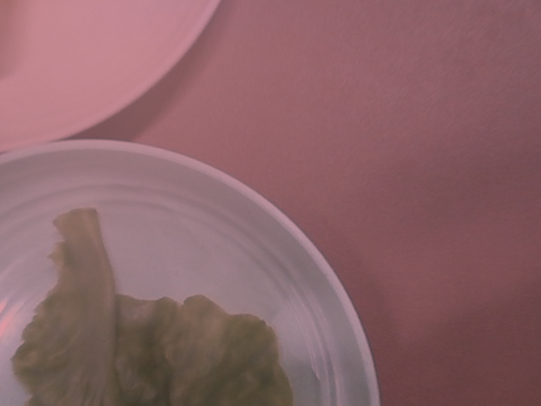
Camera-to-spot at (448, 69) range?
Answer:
7.7 in.
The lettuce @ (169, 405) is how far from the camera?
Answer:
7.4 in, roughly.
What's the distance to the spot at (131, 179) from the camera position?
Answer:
7.4 in from the camera.
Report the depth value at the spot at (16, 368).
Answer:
It's about 7.6 in away.
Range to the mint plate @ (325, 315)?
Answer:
Its depth is about 7.2 in.
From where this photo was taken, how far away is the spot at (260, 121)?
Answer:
Roughly 7.9 in from the viewpoint.
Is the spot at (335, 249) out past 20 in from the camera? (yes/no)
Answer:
no
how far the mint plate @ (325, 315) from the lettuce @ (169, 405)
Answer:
Just about 2.8 in.
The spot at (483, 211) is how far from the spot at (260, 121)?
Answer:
Around 3.8 in, point to point.
